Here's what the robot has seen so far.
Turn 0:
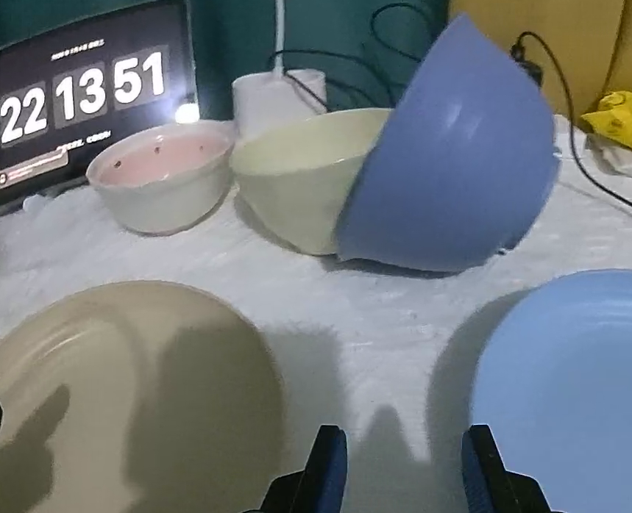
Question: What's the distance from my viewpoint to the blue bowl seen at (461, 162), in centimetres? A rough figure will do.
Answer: roughly 19 centimeters

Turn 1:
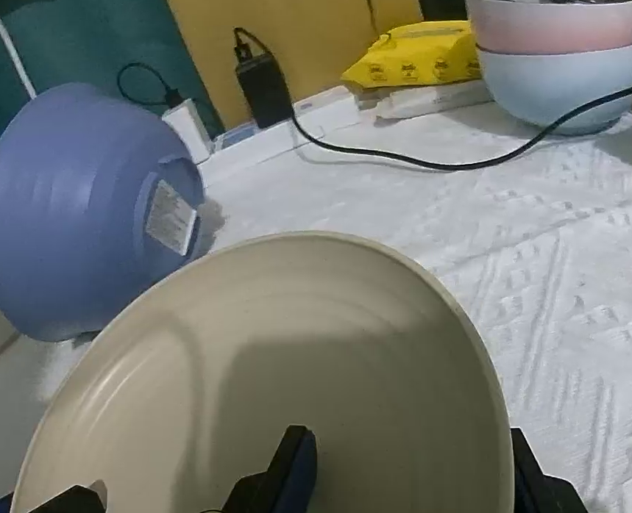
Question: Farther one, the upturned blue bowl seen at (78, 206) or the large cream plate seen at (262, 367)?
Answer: the upturned blue bowl

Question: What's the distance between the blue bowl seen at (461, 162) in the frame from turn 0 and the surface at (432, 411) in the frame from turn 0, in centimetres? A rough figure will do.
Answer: roughly 11 centimeters

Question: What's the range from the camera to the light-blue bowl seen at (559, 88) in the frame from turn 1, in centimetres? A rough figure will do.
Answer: roughly 23 centimeters

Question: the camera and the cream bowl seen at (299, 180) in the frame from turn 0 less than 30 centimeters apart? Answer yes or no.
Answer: yes

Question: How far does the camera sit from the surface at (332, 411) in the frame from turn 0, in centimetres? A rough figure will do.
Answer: roughly 20 centimeters

